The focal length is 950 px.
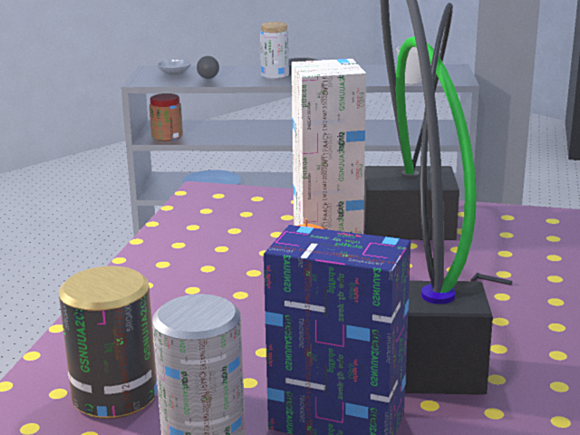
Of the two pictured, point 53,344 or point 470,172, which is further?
point 53,344

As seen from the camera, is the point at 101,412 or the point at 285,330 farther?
the point at 101,412

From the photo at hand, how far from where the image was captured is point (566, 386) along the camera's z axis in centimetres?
83.2

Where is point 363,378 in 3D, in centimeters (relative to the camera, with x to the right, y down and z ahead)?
(5.6, 12.2, 72.7)

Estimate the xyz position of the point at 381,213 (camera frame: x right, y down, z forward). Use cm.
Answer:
(10.6, -0.5, 110.4)

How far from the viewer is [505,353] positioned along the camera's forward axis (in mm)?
883

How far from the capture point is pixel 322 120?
101.7 centimetres

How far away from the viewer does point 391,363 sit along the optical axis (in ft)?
2.365

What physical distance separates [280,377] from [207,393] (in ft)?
0.249

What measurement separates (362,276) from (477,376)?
0.603 ft

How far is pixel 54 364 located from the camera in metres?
0.873

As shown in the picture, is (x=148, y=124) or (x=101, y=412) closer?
(x=101, y=412)

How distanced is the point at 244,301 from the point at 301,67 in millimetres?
260

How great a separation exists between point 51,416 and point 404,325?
30.6cm

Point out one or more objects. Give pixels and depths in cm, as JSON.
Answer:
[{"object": "box", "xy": [335, 332], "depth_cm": 72.0}, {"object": "can", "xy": [109, 341], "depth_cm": 76.1}, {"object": "hex key", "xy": [491, 279], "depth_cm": 101.6}]

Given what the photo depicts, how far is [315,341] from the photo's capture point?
729 millimetres

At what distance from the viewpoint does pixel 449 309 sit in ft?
2.620

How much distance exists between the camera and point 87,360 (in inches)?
30.26
